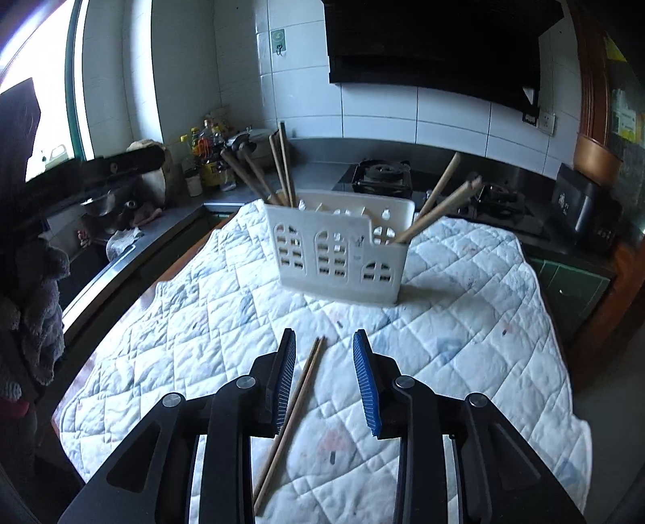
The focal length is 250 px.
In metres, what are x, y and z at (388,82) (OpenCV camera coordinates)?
(0.261, -0.755, 0.730)

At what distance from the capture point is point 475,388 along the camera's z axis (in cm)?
23.5

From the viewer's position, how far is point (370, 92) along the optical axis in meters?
0.828

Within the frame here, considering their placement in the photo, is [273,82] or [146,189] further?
[273,82]

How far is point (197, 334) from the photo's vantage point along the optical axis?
32.8cm

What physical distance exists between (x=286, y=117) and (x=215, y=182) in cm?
47.6

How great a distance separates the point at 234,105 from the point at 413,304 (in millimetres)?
1279

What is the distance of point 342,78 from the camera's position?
769mm

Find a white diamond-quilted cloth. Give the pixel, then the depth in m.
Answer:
(464,315), 0.327 m

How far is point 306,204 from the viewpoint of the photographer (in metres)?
0.351

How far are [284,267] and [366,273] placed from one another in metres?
0.124

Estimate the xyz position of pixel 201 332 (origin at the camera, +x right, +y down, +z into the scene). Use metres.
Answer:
(-0.178, 0.086, 0.331)

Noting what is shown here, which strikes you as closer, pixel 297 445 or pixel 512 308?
pixel 297 445

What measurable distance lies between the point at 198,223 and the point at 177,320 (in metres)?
0.544

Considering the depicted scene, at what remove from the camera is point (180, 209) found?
30.49 inches

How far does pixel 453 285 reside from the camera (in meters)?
0.376

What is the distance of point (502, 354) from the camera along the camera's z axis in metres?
0.265

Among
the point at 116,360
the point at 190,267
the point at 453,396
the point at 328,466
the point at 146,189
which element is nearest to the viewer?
the point at 328,466

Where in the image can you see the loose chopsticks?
(290, 407)
